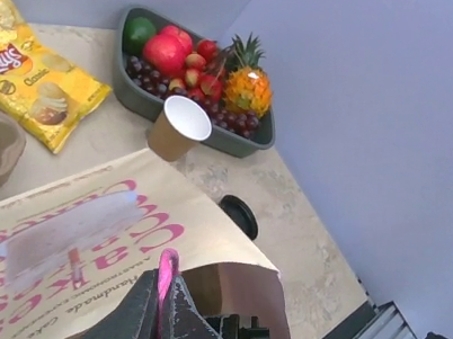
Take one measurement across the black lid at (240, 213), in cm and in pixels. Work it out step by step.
Actual size ≈ 8.6 cm
Opposite edges: (224, 196), (257, 231)
Apparent size = sqrt((257 - 224)^2 + (231 - 196)^2) = 48 px
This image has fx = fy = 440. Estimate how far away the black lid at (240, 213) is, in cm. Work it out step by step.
Distance from the camera = focal length * actual size / apparent size = 440 * 8.6 / 48 = 78.8 cm
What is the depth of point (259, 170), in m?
0.908
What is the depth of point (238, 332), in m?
0.241
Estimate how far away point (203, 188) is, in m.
0.785
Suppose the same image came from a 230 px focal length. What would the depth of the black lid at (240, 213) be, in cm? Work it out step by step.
Distance from the camera = focal length * actual size / apparent size = 230 * 8.6 / 48 = 41.2 cm
